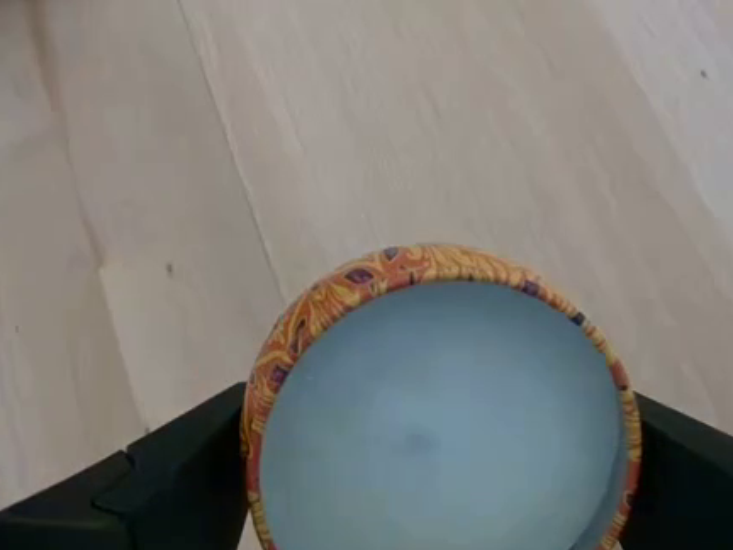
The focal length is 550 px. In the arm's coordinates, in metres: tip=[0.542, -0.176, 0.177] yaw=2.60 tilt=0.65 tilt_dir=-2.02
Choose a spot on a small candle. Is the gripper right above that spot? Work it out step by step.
Small candle: pixel (438, 448)
Spot straight below the gripper: (417, 402)
Gap right in the image ≈ 0.002 m
Gap up in the image ≈ -0.009 m
Image right, in the arm's axes = (cos(yaw), sin(yaw)) = (cos(2.60), sin(2.60)) = (-0.857, 0.516)
Image up, in the arm's axes = (-sin(yaw), cos(yaw)) = (-0.516, -0.857)
Move = gap right · image right + gap up · image up = 0.002 · (-0.857, 0.516) + (-0.009) · (-0.516, -0.857) = (0.003, 0.009) m
New position = tip + move = (0.542, -0.176) + (0.003, 0.009) = (0.545, -0.167) m
Distance to move = √(0.003² + 0.009²) = 0.009 m
Lined up (within 0.02 m)? 0.009 < 0.02, so yes
